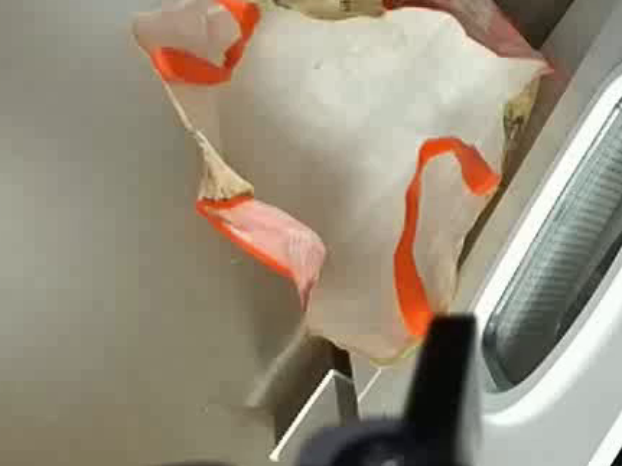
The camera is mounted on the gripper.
### Which is nearer to the camera, would you say: point (463, 189) or point (590, 254)?
point (590, 254)

### Please estimate how far point (590, 254) lies from point (463, 189). Use cm.
34 cm

### Estimate, in the real 3D scene, the distance from point (146, 358) to point (381, 258). Use cm.
50 cm

### Say the depth of point (146, 358). Use cm.
160 cm

